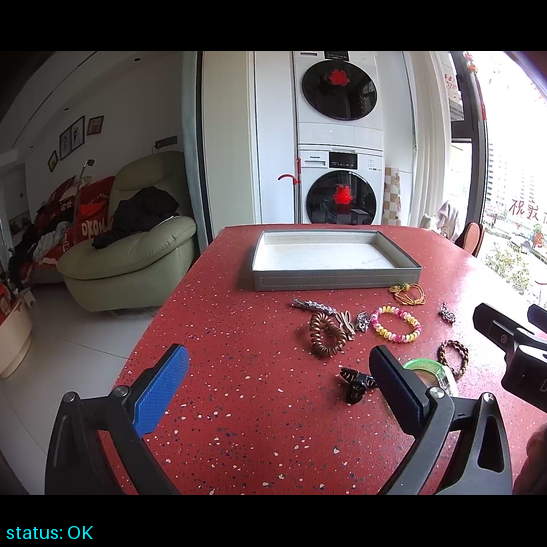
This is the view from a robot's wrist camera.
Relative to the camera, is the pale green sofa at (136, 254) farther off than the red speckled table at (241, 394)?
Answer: yes
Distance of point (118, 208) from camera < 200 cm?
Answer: yes
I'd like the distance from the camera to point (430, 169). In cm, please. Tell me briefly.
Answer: Depth: 97.7 cm.
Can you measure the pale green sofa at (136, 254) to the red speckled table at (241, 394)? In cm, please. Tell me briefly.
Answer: Roughly 99.0 cm in a straight line.
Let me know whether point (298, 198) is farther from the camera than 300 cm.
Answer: no
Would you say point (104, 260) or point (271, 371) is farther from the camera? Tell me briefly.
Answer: My answer is point (104, 260).
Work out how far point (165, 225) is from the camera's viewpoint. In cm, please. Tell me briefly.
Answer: The depth is 101.0 cm.
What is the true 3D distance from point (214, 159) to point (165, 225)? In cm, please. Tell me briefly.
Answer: It's about 43.8 cm.
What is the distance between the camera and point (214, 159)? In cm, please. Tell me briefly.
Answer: Its depth is about 102.7 cm.
